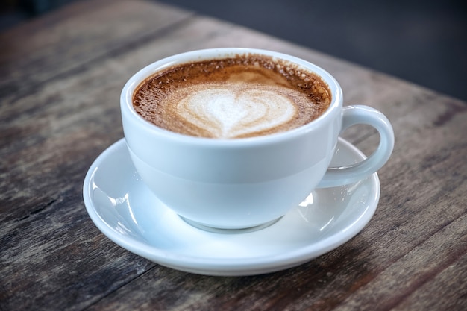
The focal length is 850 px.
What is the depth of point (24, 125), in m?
0.549
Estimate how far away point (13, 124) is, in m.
0.550
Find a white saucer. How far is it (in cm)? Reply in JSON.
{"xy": [215, 248], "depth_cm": 40.7}
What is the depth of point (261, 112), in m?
0.419
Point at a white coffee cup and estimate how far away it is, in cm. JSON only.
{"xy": [246, 160], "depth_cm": 37.9}
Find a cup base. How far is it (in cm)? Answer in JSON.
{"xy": [228, 230], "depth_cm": 41.9}
